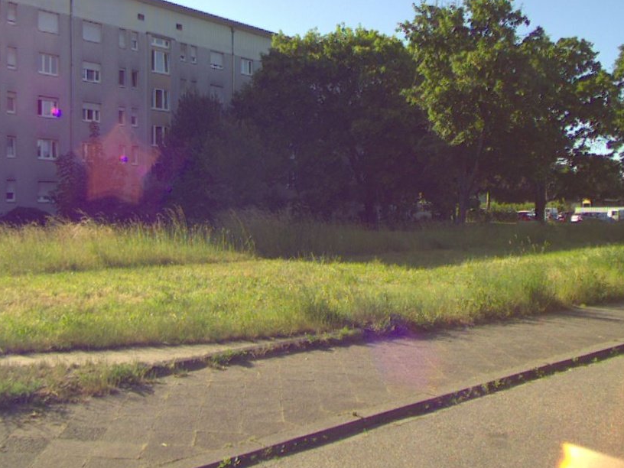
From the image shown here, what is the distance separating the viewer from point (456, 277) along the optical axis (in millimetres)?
13549

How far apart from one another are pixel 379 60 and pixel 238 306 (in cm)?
4058

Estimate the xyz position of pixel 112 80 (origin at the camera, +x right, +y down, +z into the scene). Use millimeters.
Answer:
(-13787, -10209, 50843)

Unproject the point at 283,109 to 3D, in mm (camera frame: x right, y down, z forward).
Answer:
(-2102, -8362, 53137)

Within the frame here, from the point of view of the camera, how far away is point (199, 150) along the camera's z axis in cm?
3806

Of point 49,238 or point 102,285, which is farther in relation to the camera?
point 49,238

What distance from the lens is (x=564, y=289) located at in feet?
41.5

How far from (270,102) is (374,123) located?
771 cm

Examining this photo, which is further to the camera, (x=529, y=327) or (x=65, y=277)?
(x=65, y=277)

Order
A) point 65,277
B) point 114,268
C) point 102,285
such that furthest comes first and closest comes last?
point 114,268 > point 65,277 > point 102,285

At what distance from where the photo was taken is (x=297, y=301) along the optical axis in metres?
9.24

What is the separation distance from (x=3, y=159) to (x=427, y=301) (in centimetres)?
3958

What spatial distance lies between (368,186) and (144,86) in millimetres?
17511

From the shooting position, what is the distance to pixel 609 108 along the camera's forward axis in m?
61.0

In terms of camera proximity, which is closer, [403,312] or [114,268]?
[403,312]

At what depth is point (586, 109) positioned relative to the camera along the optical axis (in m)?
65.5

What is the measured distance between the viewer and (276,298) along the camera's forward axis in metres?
9.09

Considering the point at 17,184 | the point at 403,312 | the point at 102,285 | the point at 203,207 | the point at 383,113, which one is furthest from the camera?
the point at 383,113

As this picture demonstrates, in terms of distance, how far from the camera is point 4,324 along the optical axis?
7.55 metres

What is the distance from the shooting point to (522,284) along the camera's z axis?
11677 millimetres

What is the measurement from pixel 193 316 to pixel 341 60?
42.5m

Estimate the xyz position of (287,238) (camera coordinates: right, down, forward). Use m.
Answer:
(-0.72, 0.13, 20.51)

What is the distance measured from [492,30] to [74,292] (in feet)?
110
